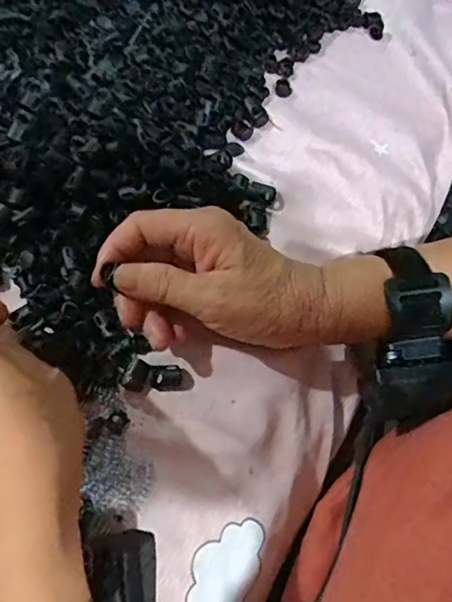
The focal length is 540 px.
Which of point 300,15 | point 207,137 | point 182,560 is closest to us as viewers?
point 182,560

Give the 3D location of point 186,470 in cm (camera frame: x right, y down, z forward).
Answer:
(-2.3, 10.2, 31.7)

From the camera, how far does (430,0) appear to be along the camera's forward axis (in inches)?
17.87

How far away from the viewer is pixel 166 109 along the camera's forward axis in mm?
386

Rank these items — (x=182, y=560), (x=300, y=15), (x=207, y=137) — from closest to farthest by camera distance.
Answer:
(x=182, y=560), (x=207, y=137), (x=300, y=15)

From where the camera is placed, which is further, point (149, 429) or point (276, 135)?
point (276, 135)

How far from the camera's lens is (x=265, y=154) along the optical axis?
15.63 inches

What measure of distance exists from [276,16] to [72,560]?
15.91 inches

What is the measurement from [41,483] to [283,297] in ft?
0.498

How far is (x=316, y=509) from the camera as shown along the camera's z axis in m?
0.345

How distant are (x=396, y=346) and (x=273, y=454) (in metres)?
0.102

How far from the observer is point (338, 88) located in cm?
42.2

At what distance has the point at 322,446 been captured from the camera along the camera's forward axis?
1.147 feet

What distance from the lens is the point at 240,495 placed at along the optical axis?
1.054 feet

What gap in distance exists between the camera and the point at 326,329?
0.305 metres

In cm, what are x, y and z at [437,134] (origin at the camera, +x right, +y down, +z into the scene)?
(16.2, -12.7, 41.2)

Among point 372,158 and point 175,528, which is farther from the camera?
point 372,158

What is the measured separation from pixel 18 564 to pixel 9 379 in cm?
7.4

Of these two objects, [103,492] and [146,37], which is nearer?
[103,492]

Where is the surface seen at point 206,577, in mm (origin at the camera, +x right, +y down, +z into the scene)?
(-11, 160, 306)

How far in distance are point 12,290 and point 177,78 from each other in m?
0.193

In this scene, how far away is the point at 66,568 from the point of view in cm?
20.8

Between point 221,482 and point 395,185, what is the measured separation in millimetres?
240
